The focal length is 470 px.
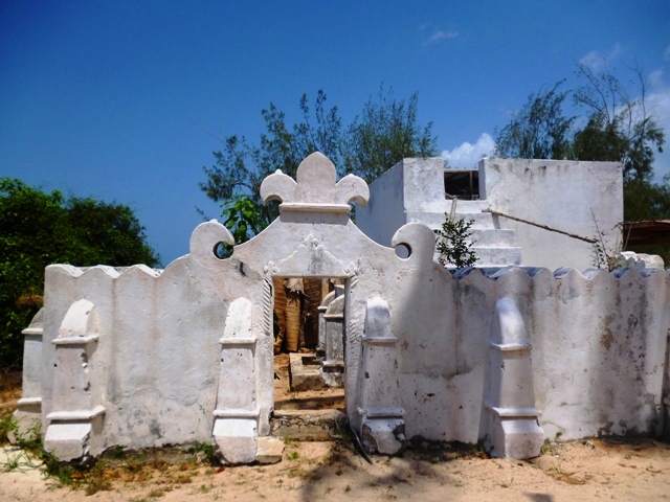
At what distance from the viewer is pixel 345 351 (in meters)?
4.99

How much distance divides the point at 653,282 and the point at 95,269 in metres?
5.93

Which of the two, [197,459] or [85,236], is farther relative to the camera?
[85,236]

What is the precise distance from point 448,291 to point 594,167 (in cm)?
844

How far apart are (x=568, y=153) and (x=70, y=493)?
22.1m

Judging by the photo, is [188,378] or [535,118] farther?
[535,118]

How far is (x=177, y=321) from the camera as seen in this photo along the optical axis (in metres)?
4.74

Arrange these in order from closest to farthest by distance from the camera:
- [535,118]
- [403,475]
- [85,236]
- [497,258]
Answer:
1. [403,475]
2. [497,258]
3. [85,236]
4. [535,118]

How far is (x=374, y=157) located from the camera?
20609 millimetres

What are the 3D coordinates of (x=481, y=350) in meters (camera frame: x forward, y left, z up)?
(4.97, -1.55, -1.06)

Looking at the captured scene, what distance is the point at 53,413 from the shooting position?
440 cm

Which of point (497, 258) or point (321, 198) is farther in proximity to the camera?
point (497, 258)

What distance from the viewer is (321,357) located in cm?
986

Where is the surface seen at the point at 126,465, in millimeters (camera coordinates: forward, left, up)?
(4516, 2012, -2073)

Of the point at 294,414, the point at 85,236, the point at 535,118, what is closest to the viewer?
the point at 294,414

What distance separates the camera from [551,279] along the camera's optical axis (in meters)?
5.03

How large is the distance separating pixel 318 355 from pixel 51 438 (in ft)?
20.1

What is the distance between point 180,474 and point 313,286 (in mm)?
7451

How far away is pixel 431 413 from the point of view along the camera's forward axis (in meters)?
4.93

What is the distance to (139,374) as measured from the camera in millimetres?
4699

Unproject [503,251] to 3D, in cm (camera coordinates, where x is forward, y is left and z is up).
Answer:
(943, -338, -1)

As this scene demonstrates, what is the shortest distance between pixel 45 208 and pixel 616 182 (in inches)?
526

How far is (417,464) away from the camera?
14.8 feet
